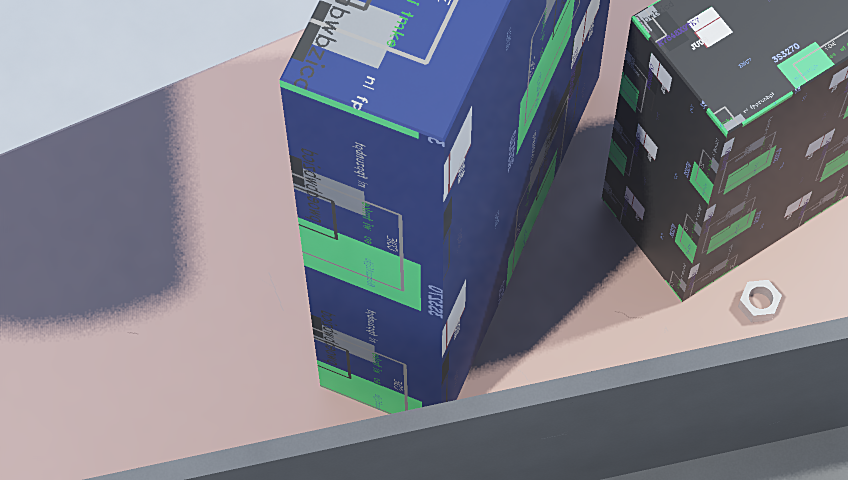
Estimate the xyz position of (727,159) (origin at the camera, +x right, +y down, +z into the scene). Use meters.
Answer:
(0.117, -0.031, 0.871)

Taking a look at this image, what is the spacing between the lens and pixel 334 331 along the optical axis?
91.3 centimetres

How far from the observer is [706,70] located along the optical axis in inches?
33.71

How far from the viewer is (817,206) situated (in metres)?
1.004

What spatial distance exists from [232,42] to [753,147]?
4.137 feet

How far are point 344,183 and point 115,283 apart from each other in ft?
0.848

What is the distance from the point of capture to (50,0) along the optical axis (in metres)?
2.111

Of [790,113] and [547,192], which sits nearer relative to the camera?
[790,113]

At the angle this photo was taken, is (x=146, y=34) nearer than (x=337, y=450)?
No

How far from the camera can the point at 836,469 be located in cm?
96.6

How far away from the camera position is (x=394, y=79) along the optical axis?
720 millimetres

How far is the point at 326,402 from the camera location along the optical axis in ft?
3.222

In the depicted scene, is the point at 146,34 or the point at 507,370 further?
the point at 146,34

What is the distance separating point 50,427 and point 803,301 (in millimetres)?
335

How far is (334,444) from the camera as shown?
848 millimetres

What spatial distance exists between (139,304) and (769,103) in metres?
0.307

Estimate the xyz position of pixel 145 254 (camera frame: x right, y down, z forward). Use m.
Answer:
(-0.124, 0.006, 1.010)
